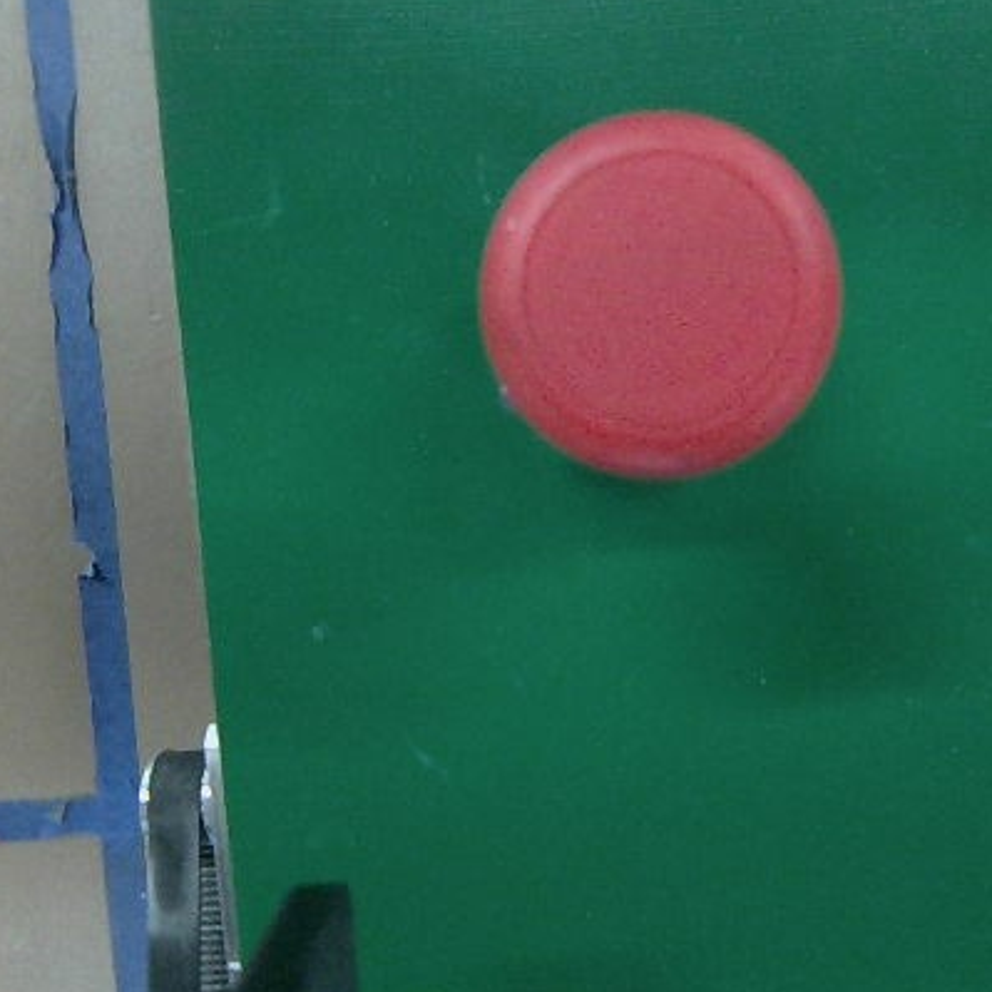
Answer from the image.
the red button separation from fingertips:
9 cm
